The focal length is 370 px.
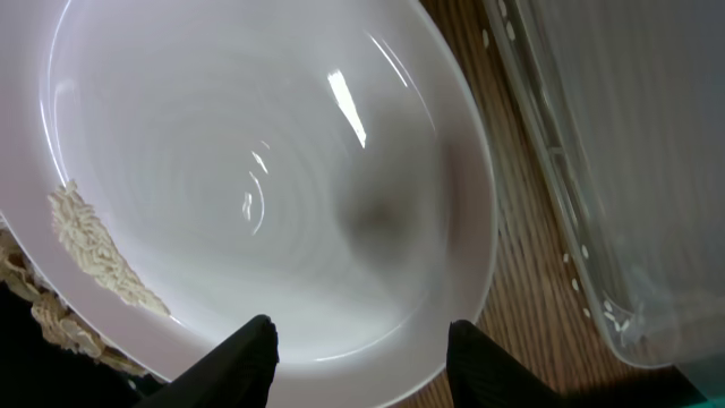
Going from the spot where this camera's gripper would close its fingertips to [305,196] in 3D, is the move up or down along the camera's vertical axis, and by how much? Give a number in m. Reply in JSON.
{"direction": "up", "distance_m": 0.037}

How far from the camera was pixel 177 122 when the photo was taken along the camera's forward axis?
0.497 feet

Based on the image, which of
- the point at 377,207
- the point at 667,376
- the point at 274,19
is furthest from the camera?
the point at 667,376

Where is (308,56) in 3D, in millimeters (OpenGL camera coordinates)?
(-22, 58, -144)

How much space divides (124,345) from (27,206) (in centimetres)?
7.4

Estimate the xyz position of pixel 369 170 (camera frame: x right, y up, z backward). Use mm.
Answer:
(3, 15, -156)

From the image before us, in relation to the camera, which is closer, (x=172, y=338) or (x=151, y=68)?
(x=151, y=68)

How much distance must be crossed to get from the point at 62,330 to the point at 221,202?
0.097m

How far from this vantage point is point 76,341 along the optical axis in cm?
17.1

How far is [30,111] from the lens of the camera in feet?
0.498

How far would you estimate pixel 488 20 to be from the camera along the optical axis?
0.464 feet

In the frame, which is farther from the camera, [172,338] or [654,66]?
[172,338]

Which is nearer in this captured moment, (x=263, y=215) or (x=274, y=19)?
(x=274, y=19)

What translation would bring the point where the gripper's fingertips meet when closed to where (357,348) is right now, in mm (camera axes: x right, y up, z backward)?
(-2, -37, -87)

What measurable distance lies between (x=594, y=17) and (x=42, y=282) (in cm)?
25.9

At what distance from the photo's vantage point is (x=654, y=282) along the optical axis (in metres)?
0.170

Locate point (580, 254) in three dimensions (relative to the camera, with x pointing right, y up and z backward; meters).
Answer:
(0.100, -0.023, -0.168)

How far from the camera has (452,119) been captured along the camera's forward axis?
0.489ft

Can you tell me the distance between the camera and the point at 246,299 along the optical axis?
0.175 metres

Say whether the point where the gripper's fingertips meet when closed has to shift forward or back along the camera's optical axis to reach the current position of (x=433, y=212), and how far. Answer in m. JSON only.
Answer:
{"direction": "forward", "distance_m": 0.066}

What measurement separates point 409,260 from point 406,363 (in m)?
0.052

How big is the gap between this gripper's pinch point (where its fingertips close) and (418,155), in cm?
8.4

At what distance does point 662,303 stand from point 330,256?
0.159 metres

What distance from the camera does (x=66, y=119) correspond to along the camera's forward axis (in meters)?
0.154

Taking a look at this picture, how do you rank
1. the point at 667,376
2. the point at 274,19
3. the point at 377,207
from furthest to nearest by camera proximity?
1. the point at 667,376
2. the point at 377,207
3. the point at 274,19

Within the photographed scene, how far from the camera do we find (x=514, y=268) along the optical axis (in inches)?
6.80

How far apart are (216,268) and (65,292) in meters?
0.069
